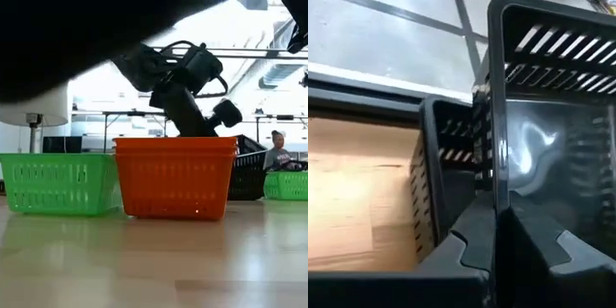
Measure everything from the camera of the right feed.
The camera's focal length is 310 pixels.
Q1. Determine whether the black basket seen at (614, 142) is positioned at a distance of less than 9.4 centimeters from the camera. (Y/N)
A1. N

Q2. Quick one: point (358, 232) nearer the lens than point (383, 156)? (Y/N)
A2. Y

Q3. Range to point (382, 247)? Roughly is fine.
A3. about 17 centimeters

Q4. Give me the range from the camera to point (457, 54). Roughly is fine.
A4. about 166 centimeters

Q5. From the camera, how far is point (326, 238)? Roughly is fine.
A5. about 16 centimeters

Q6. For this image, is the camera closer to point (346, 212) or not, when compared with point (368, 95)? (Y/N)
A6. Y

